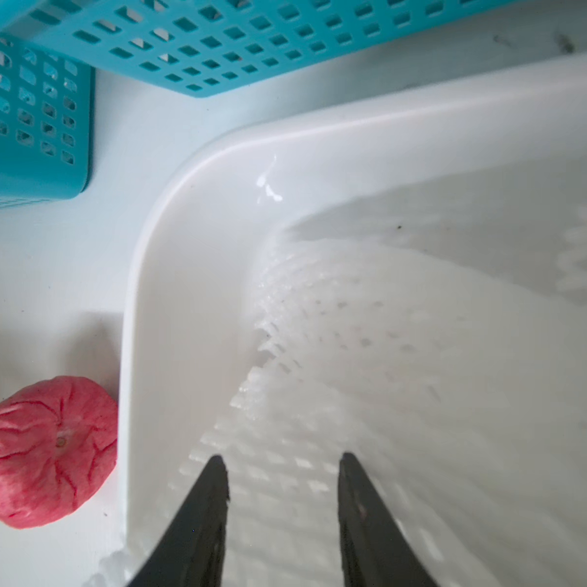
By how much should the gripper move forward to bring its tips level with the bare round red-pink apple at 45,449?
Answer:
0.057 m.
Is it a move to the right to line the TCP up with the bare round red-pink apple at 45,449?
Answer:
No.
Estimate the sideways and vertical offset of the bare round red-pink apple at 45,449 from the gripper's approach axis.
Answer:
Left 0.124 m, down 0.062 m.
